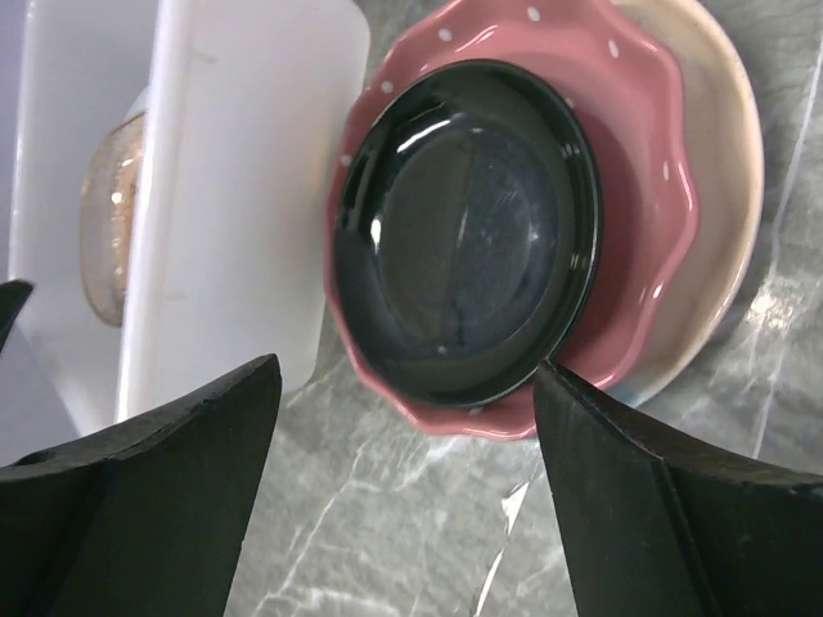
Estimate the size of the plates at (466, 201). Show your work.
True size ≈ 14.6 cm
Edge pixels: (466, 62), (466, 406)
Size in pixels = 406 - 62 = 344 px
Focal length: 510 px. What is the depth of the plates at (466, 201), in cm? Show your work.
Depth = focal length · true size / size in pixels = 510 · 14.6 / 344 = 21.6 cm
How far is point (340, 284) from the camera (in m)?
0.271
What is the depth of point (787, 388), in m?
0.165
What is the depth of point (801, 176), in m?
0.164
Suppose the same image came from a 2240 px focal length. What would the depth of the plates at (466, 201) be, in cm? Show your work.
Depth = focal length · true size / size in pixels = 2240 · 14.6 / 344 = 95.1 cm
